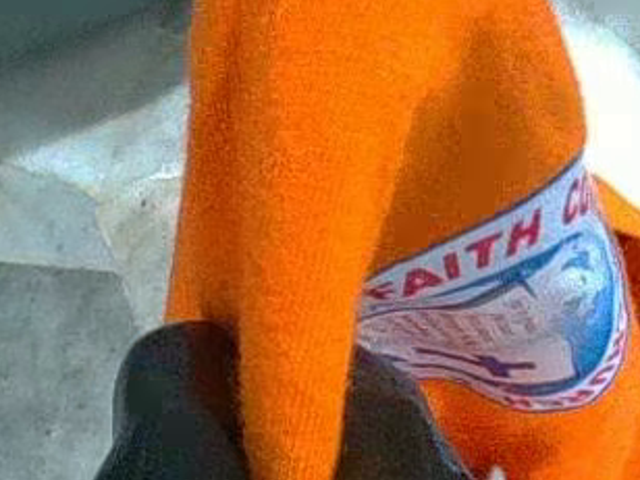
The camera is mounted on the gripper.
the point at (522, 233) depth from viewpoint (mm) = 109
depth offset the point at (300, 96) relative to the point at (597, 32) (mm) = -838
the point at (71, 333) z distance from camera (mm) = 881
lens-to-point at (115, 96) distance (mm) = 975
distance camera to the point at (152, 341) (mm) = 79
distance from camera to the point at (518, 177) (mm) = 94
